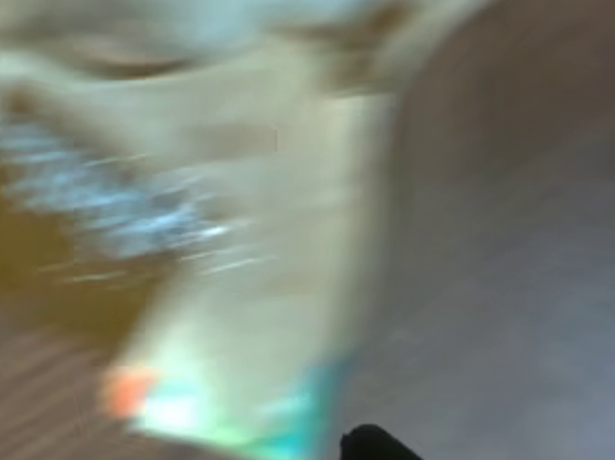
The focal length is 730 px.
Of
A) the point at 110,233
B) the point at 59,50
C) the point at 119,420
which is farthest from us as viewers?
the point at 119,420

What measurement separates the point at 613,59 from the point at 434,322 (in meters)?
0.09

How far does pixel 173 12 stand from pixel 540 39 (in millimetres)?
104

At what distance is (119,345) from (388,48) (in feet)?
0.45

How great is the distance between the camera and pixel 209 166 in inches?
9.18

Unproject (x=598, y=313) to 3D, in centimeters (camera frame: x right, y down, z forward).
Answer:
(8.4, 2.4, 24.2)

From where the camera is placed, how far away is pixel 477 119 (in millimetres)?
225

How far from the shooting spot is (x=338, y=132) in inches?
8.96

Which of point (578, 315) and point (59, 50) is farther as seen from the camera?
point (578, 315)

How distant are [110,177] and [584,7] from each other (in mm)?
146

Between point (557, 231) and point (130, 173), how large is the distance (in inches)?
5.15

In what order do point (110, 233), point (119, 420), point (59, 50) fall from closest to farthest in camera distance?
point (59, 50), point (110, 233), point (119, 420)

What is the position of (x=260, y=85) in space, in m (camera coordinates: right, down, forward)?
(-0.015, -0.044, 0.224)

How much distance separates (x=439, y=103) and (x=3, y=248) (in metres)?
0.15

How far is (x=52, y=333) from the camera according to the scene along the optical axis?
0.26 metres

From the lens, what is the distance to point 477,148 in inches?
8.95

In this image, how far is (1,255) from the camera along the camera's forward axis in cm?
24.8

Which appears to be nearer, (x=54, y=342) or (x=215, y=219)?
(x=215, y=219)

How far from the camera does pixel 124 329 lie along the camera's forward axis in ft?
0.83

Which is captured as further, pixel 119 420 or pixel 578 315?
pixel 119 420

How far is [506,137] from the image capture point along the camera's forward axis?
22.6cm

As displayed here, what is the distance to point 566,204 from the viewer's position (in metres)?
0.23

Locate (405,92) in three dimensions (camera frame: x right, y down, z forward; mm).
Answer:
(28, -41, 223)
